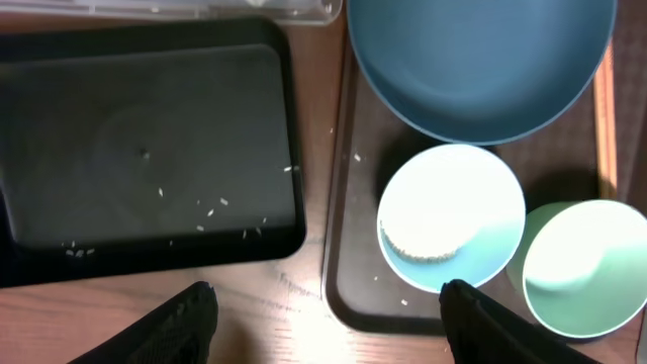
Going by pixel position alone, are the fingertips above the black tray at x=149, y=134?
no
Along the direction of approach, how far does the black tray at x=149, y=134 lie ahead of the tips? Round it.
~20 centimeters
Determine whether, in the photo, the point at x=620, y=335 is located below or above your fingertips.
below
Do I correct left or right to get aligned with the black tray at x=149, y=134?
left
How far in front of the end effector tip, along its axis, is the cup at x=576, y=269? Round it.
~17 centimeters
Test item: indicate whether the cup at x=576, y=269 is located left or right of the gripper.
right
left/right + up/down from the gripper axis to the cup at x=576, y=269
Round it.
24 centimeters right, 14 centimeters down
